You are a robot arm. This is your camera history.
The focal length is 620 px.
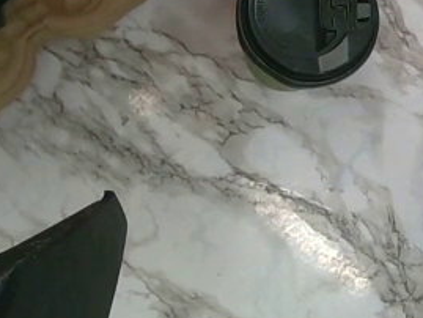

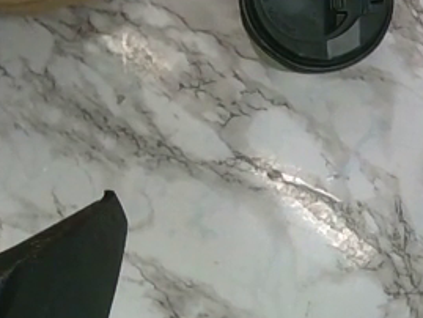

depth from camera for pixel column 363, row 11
~0.34 meters.
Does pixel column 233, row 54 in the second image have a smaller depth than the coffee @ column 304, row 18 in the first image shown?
No.
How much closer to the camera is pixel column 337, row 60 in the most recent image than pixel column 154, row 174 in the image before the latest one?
0.14 meters.
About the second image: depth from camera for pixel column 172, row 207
~0.45 meters.
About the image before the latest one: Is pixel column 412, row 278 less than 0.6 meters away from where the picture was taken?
Yes.
